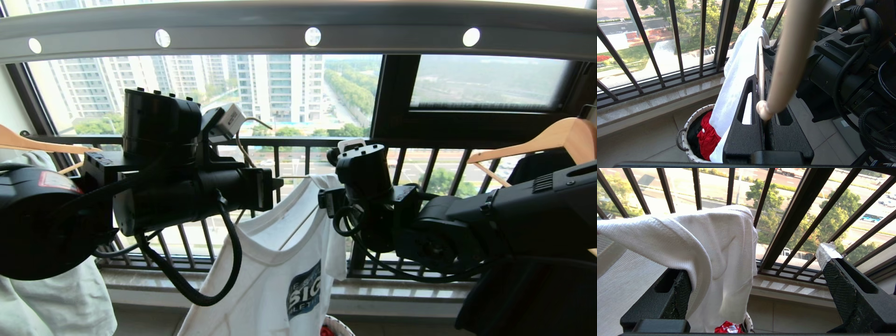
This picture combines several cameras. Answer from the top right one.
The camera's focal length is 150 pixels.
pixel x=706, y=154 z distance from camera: 770 mm
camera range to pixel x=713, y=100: 1113 mm
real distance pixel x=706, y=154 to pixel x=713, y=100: 425 mm
